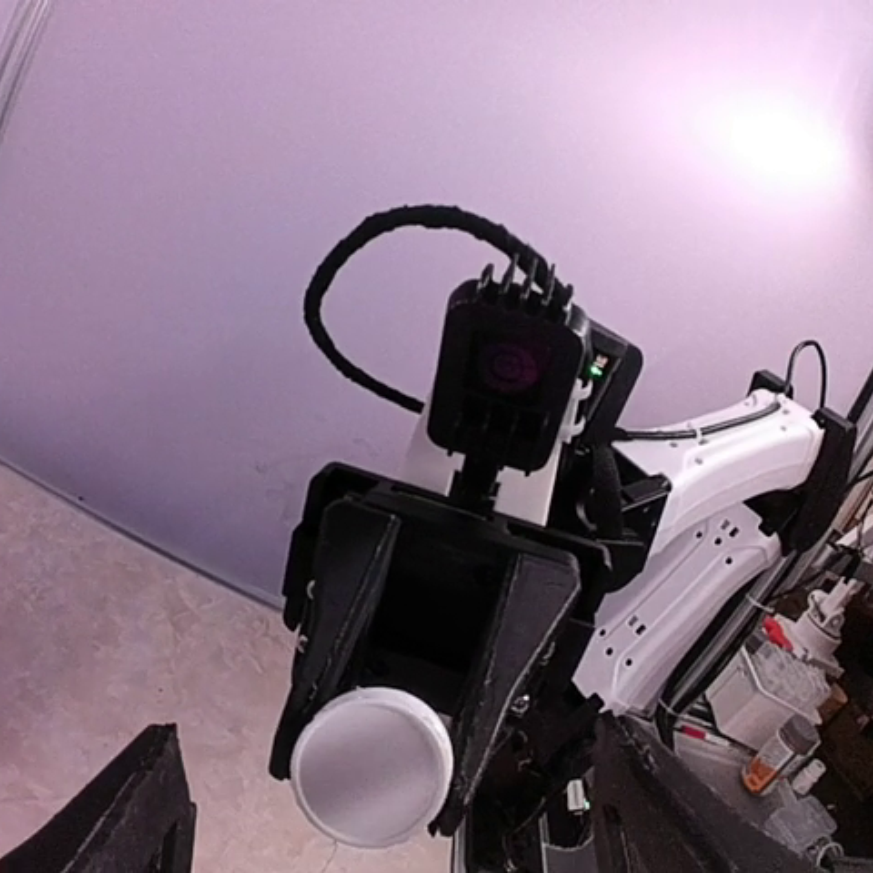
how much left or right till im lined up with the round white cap left: 0.3 cm
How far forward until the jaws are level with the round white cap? approximately 0.7 cm
